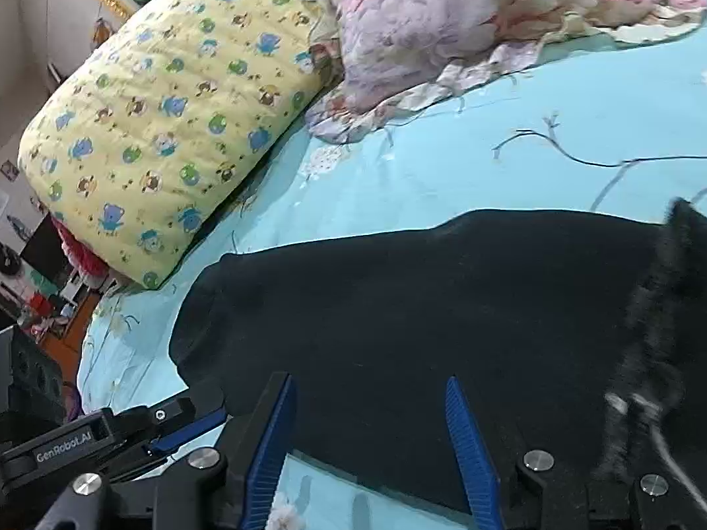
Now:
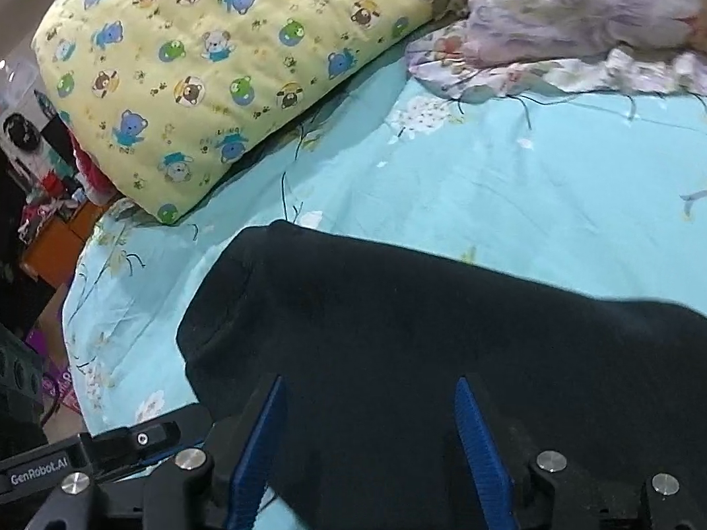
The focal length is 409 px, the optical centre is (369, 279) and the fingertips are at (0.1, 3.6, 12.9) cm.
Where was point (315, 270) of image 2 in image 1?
[253, 278]
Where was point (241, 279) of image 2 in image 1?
[208, 300]
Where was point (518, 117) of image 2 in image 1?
[383, 140]
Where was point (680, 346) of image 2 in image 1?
[468, 231]
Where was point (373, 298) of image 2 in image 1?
[289, 281]
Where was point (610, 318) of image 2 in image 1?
[428, 234]
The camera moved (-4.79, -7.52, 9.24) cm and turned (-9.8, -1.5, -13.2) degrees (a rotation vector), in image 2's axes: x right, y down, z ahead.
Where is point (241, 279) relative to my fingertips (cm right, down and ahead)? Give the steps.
In image 1: (208, 300)
Lens distortion: small
Corrected for the turn = (208, 300) rotated by (9.8, 1.5, 13.2) degrees = (226, 194)
Parallax in y = 194 - 279 = -85 px
Pixels from centre = 194 - 279 = -85 px
Depth = (focal length × move down - pixels from centre × move ahead) / parallax = (409 × (-7.52) - (-85) × 9.24) / (-85) = (-3075.68 - (-785.4)) / (-85) = -2290.28 / (-85) = 26.9 cm
Right of the camera ≈ -8.6 cm
Down from the camera ≈ 0.0 cm
From the fingertips = (right, down, depth) - fingertips = (-8.6, 0.0, 26.9) - (0.1, 3.6, 12.9) = (-8.7, -3.6, 14.0) cm
Would closing now pinch that exact spot? no
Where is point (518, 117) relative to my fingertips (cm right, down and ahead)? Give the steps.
In image 1: (383, 140)
Lens distortion: too large to triangulate
Depth by eye ≈ 27.7 cm
Right of the camera ≈ 11.3 cm
Down from the camera ≈ -12.2 cm
From the fingertips = (right, down, depth) - fingertips = (11.3, -12.2, 27.7) - (0.1, 3.6, 12.9) = (11.2, -15.8, 14.8) cm
Would closing now pinch that exact spot? no
